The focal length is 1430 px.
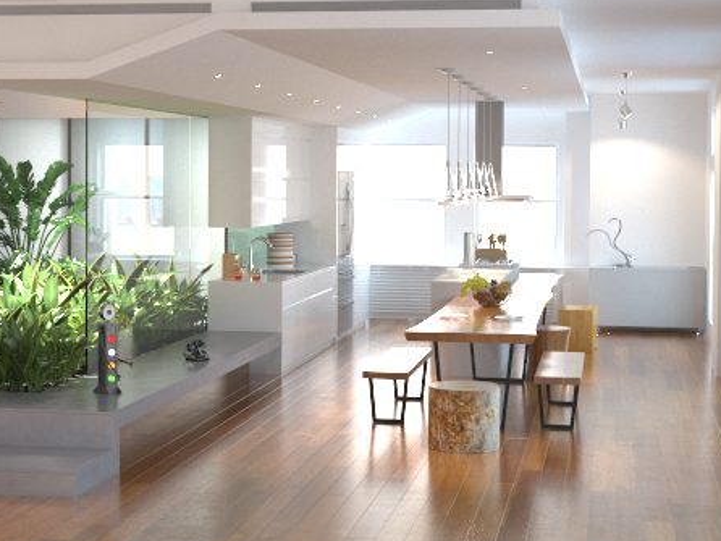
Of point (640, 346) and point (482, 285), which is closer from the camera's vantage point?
point (482, 285)

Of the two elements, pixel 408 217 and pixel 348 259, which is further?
pixel 408 217

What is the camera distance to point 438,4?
24.8 ft

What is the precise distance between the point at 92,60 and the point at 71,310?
2970mm

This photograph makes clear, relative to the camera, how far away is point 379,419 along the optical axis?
10.2 metres

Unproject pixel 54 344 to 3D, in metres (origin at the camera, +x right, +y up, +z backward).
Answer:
(-2.03, -0.49, -9.56)

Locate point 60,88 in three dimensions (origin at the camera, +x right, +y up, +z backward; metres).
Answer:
(-1.80, 1.10, -8.60)

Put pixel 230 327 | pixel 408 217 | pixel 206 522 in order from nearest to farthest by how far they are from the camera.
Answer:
pixel 206 522 → pixel 230 327 → pixel 408 217

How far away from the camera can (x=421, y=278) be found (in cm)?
1753

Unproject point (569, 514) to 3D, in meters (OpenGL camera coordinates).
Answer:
(1.09, -1.27, -7.48)

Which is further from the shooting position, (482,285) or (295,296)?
(295,296)

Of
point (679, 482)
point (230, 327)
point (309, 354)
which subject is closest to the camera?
point (679, 482)

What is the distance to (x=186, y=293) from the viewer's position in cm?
1212

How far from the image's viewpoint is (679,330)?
16.5m

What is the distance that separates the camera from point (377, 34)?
307 inches

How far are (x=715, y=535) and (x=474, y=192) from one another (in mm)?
5060

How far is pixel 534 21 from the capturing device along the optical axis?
24.0ft

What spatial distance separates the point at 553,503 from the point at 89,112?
424 centimetres

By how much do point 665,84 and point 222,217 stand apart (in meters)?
4.96

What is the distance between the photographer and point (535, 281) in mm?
14307

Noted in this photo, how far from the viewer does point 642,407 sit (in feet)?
35.9

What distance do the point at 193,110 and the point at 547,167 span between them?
681cm

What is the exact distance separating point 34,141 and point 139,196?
3150 millimetres
